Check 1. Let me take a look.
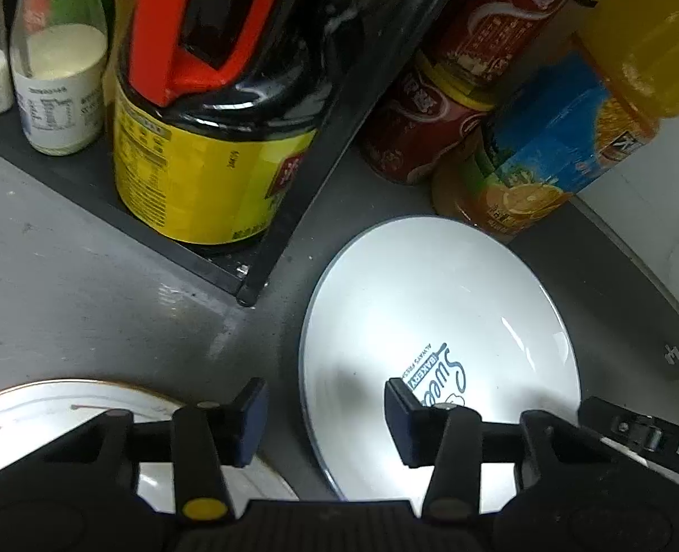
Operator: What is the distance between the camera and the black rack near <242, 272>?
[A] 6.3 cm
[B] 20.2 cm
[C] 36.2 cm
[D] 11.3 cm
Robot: [B]
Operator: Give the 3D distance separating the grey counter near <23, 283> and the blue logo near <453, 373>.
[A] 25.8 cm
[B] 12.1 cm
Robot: [A]
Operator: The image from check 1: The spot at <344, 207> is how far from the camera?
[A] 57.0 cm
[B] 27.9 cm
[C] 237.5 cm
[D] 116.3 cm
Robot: [B]
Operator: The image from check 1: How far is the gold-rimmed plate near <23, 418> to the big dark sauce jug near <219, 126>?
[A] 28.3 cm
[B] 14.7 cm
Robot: [B]
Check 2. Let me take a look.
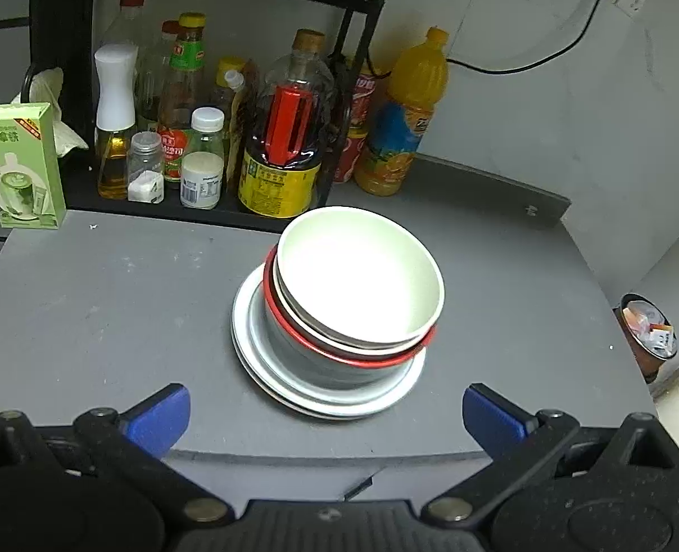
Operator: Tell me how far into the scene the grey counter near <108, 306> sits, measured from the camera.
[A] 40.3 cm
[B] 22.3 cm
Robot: [A]
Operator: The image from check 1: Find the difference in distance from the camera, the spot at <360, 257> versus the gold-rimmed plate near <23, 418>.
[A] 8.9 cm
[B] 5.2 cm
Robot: [A]
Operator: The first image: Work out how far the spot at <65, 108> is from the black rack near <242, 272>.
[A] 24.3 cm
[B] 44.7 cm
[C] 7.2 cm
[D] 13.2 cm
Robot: [D]
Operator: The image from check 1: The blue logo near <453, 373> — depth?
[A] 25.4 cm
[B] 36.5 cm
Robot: [A]
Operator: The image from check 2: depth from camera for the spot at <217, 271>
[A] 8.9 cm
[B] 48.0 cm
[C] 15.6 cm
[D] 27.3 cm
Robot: [B]
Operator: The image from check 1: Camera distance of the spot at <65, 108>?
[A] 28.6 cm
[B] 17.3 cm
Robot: [B]
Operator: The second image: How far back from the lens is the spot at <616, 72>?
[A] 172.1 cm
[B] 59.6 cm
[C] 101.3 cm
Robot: [B]
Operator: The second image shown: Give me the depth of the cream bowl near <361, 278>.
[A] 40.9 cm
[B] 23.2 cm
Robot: [A]
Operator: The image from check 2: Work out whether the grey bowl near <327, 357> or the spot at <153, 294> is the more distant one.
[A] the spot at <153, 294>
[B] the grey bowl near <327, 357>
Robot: [A]
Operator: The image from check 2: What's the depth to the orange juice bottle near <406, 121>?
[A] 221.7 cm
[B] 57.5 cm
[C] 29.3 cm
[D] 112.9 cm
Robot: [B]
